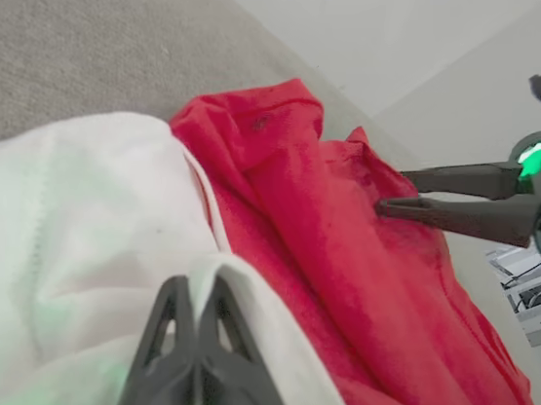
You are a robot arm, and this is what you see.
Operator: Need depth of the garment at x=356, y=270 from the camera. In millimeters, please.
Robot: about 211 millimetres
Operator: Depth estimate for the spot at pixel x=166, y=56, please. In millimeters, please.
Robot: about 218 millimetres
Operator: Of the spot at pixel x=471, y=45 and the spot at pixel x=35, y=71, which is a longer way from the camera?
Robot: the spot at pixel x=471, y=45
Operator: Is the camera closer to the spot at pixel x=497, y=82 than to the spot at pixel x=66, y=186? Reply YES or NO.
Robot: NO
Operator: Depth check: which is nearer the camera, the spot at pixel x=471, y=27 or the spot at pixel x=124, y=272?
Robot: the spot at pixel x=124, y=272
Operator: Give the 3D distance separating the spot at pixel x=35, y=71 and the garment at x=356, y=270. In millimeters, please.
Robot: about 147 millimetres
